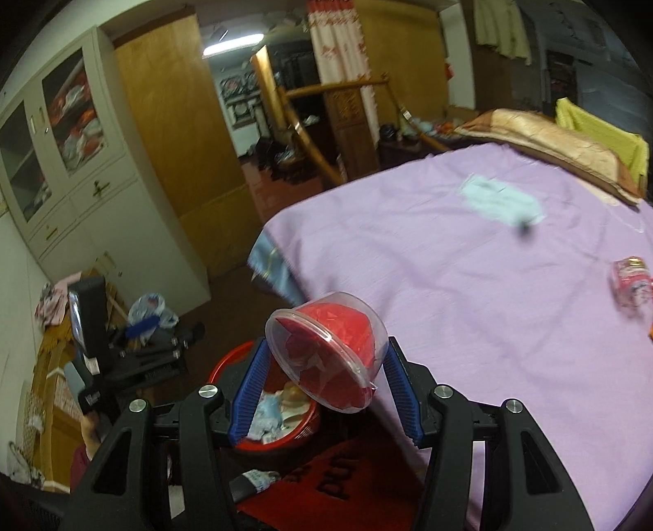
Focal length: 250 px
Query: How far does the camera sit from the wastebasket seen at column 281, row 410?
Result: Approximately 42.7 centimeters.
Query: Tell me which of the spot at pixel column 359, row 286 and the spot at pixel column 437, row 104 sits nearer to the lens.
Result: The spot at pixel column 359, row 286.
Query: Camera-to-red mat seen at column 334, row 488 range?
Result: Approximately 23.2 centimeters.
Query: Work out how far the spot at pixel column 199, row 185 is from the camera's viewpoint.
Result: Approximately 140.1 centimeters.
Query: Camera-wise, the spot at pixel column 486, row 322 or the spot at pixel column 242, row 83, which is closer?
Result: The spot at pixel column 486, row 322.
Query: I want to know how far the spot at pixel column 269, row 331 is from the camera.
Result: Approximately 11.1 centimeters.
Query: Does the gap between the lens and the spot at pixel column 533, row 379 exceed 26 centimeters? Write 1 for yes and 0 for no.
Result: 0
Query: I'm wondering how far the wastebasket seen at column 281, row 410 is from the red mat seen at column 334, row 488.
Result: Approximately 21.9 centimeters.
